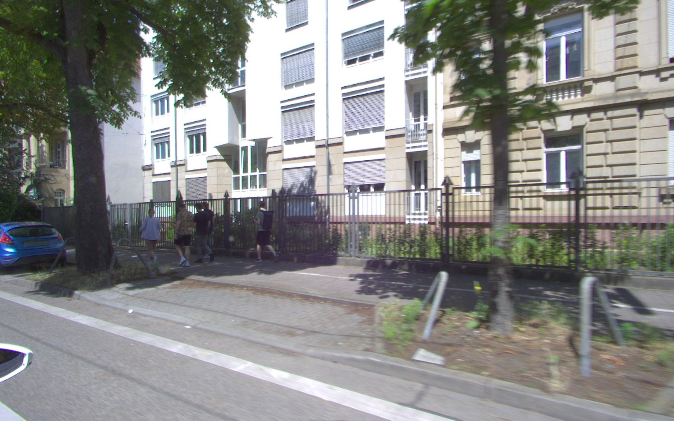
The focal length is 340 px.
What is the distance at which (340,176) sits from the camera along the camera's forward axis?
16.5 meters

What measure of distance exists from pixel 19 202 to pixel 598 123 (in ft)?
113

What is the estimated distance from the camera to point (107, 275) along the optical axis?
782 cm

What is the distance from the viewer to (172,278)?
8.49 metres

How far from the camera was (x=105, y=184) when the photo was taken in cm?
856

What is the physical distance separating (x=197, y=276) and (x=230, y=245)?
12.4 ft

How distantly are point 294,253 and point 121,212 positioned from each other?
9.77 metres

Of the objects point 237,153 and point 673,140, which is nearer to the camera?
point 673,140

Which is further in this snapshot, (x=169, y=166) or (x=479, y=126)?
(x=169, y=166)

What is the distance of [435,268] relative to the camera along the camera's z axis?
8202 millimetres

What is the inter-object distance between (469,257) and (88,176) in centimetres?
994

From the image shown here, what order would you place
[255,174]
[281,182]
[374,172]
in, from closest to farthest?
1. [374,172]
2. [281,182]
3. [255,174]

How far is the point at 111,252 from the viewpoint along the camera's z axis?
27.9ft

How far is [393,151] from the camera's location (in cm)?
1509

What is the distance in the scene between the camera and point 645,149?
10731 mm

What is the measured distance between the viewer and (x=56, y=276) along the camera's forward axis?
817cm

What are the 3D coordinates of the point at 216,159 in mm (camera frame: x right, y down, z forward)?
(-7382, -3379, 20998)

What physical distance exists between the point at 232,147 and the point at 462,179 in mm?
13835

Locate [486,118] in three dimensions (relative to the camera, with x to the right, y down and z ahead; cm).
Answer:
(163, -104, 377)

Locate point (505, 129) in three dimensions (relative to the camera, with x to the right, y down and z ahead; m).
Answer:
(1.84, -0.92, 3.77)

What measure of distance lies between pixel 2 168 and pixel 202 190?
17.2m

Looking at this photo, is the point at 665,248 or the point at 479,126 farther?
the point at 665,248

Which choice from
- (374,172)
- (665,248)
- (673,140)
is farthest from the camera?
(374,172)
